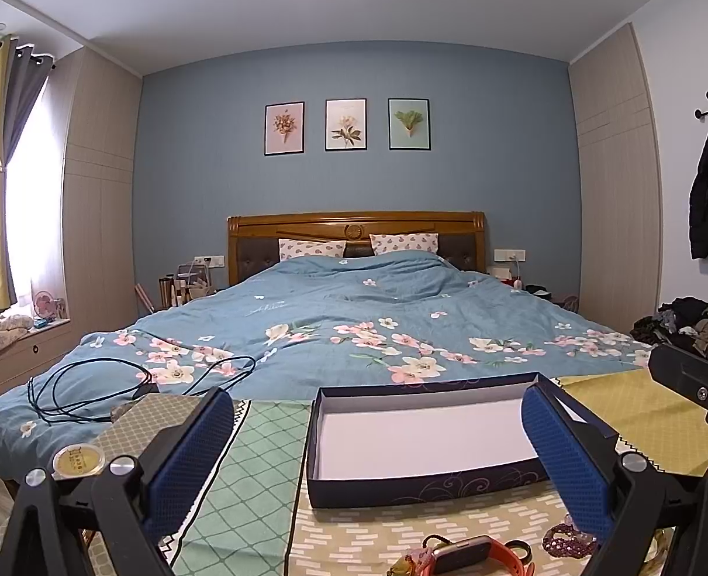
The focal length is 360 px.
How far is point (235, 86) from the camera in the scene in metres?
2.394

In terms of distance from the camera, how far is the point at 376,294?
5.228ft

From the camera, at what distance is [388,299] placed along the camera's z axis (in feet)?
5.064

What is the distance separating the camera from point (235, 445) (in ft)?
1.152

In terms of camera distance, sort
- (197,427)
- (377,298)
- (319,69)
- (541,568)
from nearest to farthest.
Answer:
(197,427) → (541,568) → (377,298) → (319,69)

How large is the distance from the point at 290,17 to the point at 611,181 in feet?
8.199

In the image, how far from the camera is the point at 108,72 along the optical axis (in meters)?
1.919

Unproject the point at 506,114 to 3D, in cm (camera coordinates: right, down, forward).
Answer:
(113.8, -132.5, 233.7)

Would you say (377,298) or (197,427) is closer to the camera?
(197,427)

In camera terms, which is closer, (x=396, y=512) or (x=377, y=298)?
(x=396, y=512)

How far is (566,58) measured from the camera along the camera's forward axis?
216.7 cm

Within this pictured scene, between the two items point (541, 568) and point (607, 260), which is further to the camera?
point (607, 260)

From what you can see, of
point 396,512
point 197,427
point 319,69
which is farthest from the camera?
point 319,69

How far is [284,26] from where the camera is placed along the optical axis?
6.693 feet

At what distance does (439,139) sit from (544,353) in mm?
2000

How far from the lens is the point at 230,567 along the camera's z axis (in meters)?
0.184

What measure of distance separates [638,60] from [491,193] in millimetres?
1512

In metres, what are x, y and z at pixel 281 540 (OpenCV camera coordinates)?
(-0.058, 0.188, 0.218)

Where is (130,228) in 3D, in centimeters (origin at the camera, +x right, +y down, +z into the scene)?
(-186.1, -48.4, 254.7)

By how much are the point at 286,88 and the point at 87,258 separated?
1911mm

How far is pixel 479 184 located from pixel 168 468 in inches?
104.93

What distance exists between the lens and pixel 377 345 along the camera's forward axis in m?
0.837

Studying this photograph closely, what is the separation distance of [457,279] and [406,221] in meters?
0.624
